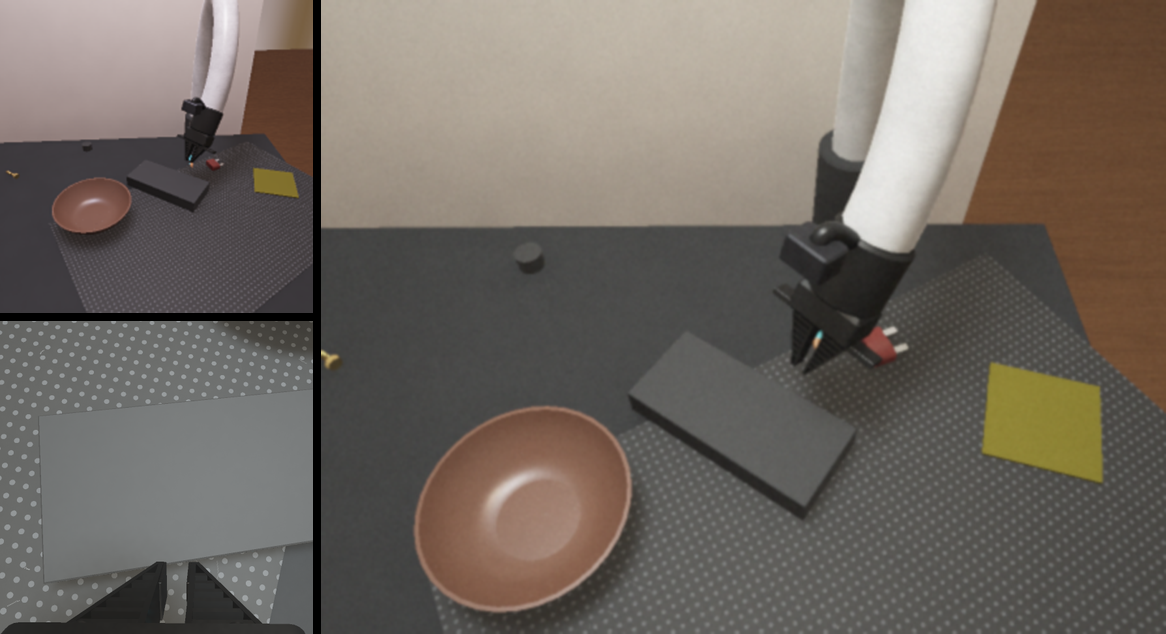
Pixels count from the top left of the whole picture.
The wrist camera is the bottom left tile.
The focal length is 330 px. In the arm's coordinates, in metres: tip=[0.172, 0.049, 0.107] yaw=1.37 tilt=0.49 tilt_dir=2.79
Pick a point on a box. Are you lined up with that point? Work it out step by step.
Box: at (211, 479)
Going straight down, the gripper lands at: (177, 574)
Offset right in the image ~ 0.016 m
Offset up in the image ~ 0.048 m
Image right, in the arm's axes = (cos(yaw), sin(yaw)) = (cos(1.37), sin(1.37)) = (0.199, 0.980)
Image up, in the arm's axes = (-sin(yaw), cos(yaw)) = (-0.980, 0.199)
Move = offset right * image right + offset up * image up = 0.016 * (0.199, 0.980) + 0.048 * (-0.980, 0.199) = (-0.044, 0.025) m
Goal = tip + move = (0.172, 0.049) + (-0.044, 0.025) = (0.128, 0.074) m
Distance to move = sqrt((-0.044)**2 + 0.025**2) = 0.051 m
Lined up (within 0.02 m)? 0.051 >= 0.02, so no
